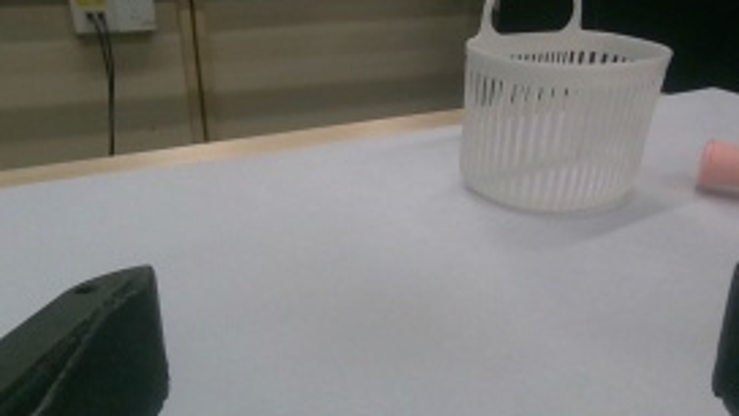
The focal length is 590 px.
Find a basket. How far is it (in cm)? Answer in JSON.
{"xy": [561, 88], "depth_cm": 32.7}
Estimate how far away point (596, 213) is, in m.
0.375
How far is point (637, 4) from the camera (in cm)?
147.5
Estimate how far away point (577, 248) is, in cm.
33.6
